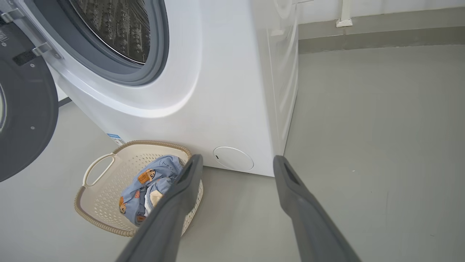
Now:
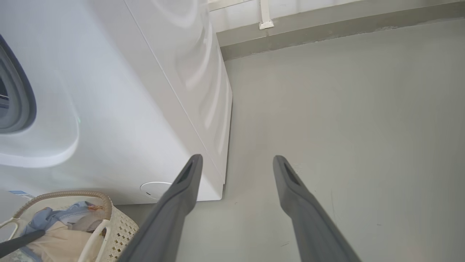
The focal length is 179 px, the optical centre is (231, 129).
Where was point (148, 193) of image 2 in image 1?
[217, 157]
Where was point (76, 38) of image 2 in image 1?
[227, 20]
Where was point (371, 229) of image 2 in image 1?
[424, 238]
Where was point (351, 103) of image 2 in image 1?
[427, 116]
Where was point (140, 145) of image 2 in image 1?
[233, 112]
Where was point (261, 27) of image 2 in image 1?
[338, 24]
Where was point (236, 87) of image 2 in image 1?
[301, 81]
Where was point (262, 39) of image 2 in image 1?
[337, 37]
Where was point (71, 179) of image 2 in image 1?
[163, 131]
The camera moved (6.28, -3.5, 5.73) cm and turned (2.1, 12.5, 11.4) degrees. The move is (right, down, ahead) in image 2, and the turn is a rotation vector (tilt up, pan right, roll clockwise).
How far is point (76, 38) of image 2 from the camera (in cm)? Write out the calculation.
Match in image 1: (227, 20)
Lens distortion: too large to triangulate
Depth ≈ 15.3 cm
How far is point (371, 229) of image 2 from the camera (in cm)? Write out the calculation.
Match in image 1: (424, 238)
Lens distortion: too large to triangulate
Depth ≈ 31.7 cm
